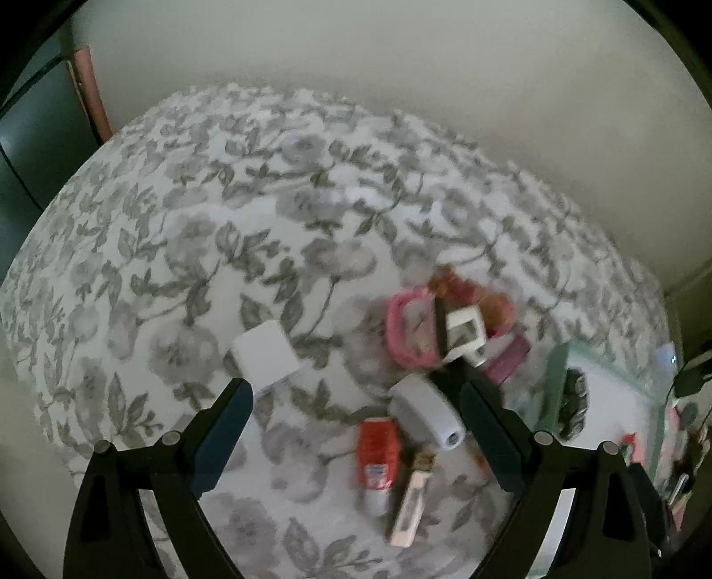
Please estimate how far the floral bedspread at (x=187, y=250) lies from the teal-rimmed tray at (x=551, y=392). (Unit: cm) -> 37.0
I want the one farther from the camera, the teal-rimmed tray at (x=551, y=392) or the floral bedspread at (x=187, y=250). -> floral bedspread
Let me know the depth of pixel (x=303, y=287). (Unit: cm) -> 22.7
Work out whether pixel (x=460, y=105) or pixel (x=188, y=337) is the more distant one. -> pixel (x=460, y=105)
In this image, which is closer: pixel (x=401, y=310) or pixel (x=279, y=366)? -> pixel (x=279, y=366)
